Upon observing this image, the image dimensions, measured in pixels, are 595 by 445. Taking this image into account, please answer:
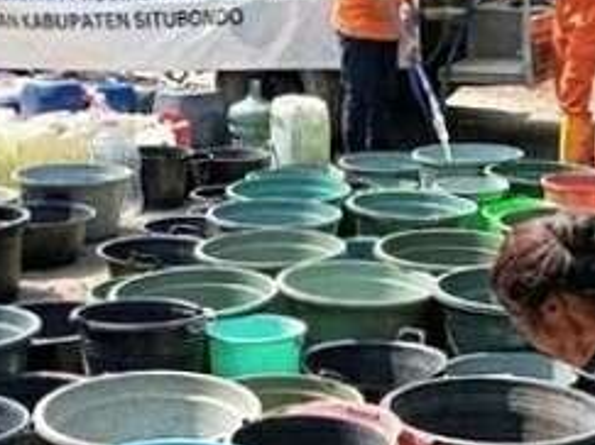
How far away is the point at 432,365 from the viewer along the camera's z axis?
406 centimetres

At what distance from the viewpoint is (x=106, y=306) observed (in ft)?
14.1

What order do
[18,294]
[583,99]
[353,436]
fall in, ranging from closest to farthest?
[353,436]
[18,294]
[583,99]

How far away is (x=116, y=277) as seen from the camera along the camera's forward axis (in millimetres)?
5188

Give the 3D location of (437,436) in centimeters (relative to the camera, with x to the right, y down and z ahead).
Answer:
(34, 51, 343)

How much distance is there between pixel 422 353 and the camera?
4.09 metres

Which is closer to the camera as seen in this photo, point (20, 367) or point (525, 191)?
point (20, 367)

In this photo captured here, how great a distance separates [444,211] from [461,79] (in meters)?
2.44

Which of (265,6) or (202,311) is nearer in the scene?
(202,311)

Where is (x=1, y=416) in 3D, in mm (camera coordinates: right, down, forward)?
(-734, 483, 3617)

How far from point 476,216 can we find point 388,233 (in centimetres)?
34

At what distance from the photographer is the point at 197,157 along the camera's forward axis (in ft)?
22.9

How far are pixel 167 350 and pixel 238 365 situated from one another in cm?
21

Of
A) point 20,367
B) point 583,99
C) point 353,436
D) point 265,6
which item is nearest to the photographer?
point 353,436

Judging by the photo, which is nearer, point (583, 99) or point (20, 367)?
point (20, 367)

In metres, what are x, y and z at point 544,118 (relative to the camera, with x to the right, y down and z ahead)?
(1.69, -0.71, 9.69)

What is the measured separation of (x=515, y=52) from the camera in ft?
25.6

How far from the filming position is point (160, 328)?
4.05 m

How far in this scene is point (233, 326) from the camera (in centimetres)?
421

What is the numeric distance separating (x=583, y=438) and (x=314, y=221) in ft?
8.09

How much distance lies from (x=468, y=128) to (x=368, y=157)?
2810 mm

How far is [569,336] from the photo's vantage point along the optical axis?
6.65 feet

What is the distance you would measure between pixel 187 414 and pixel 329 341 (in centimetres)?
80
